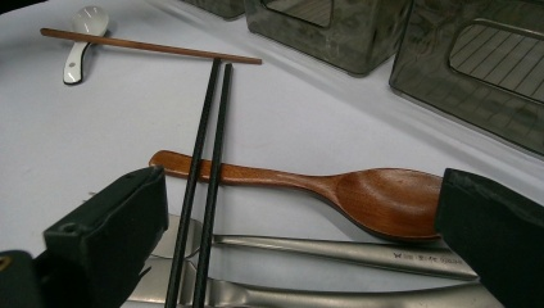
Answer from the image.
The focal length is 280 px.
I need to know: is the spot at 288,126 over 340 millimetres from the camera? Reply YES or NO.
NO.
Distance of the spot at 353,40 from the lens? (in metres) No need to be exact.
~0.21 metres.
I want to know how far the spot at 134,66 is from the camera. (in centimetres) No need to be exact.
~28 centimetres.
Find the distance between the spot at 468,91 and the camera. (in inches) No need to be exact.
~7 inches.
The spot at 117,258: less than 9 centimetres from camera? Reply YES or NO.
YES.
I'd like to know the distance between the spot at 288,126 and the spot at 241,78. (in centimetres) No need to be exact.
~7 centimetres.
